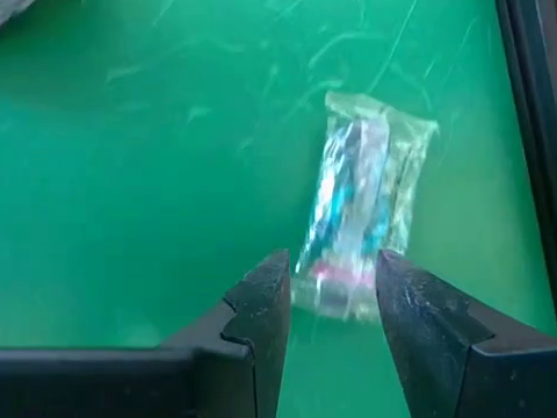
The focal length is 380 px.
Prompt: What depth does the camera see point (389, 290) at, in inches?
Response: Roughly 3.6 in

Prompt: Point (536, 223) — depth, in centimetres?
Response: Roughly 14.0 cm

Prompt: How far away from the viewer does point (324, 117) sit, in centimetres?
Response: Roughly 12.9 cm

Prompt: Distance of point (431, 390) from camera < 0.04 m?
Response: No

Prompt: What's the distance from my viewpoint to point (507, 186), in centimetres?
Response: Roughly 13.8 cm

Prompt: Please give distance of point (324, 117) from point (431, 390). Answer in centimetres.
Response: Roughly 8.9 cm

